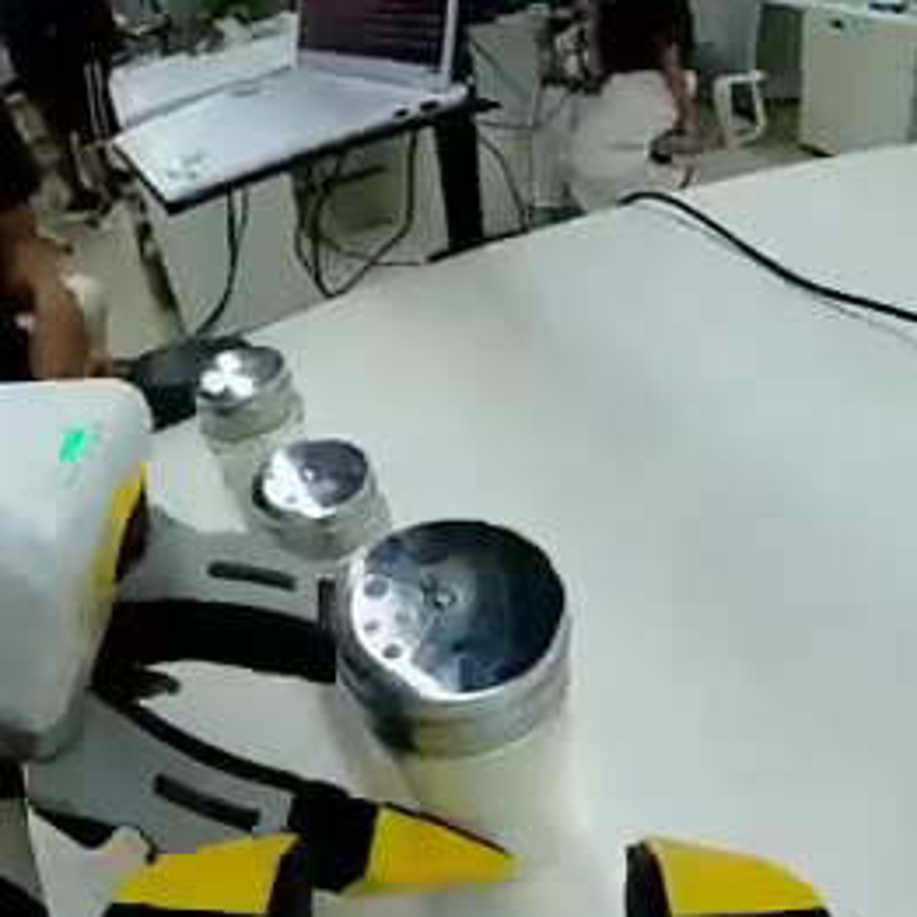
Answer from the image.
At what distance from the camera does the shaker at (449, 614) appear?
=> About 6.2 in.
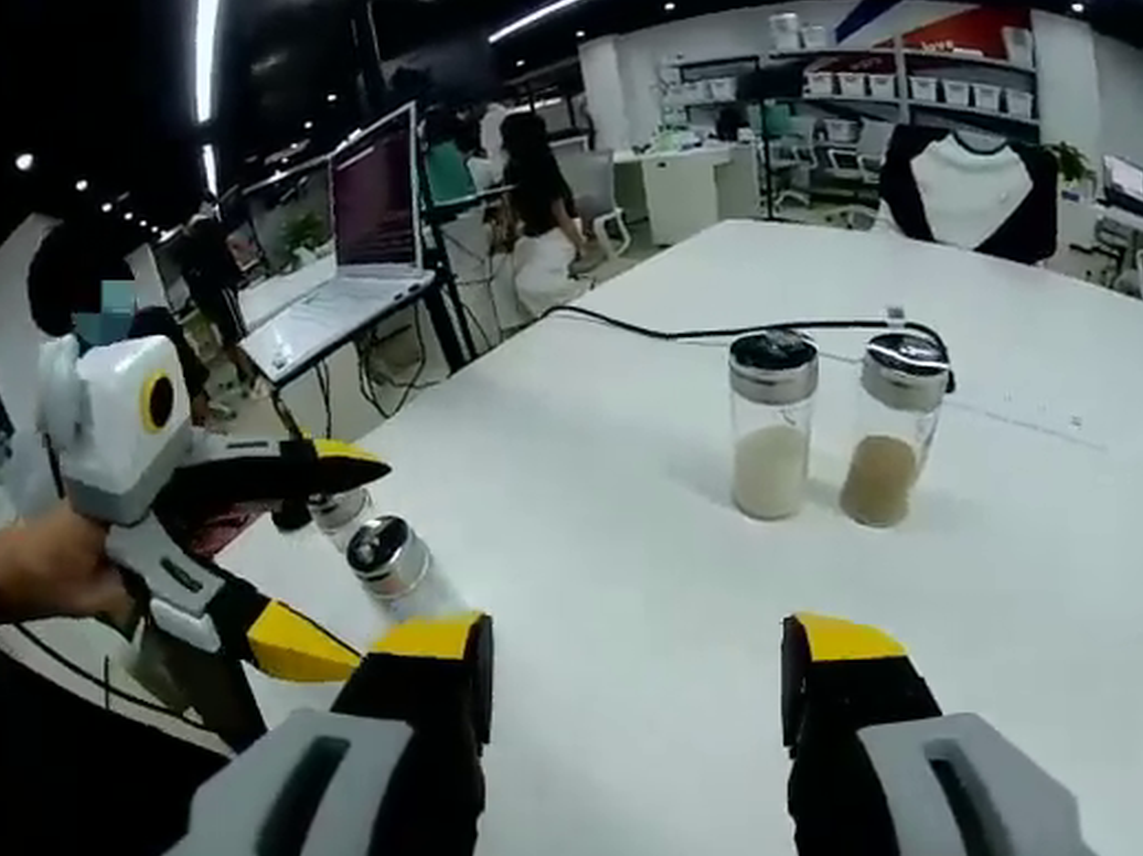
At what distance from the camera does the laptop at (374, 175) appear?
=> About 21.4 in.
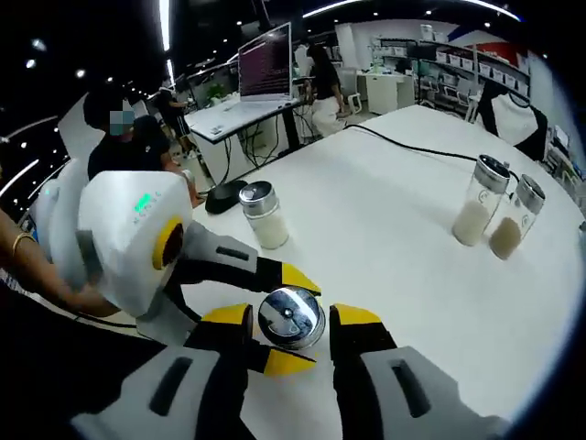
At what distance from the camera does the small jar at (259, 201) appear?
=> About 8.6 in.
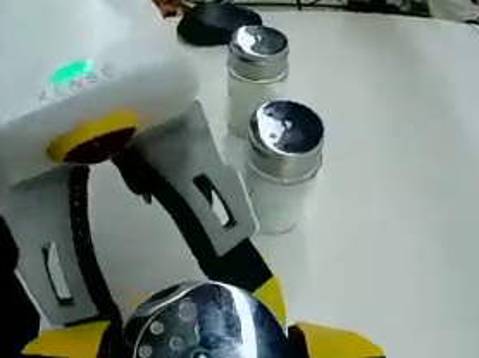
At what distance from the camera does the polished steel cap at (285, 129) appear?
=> About 7.7 in.
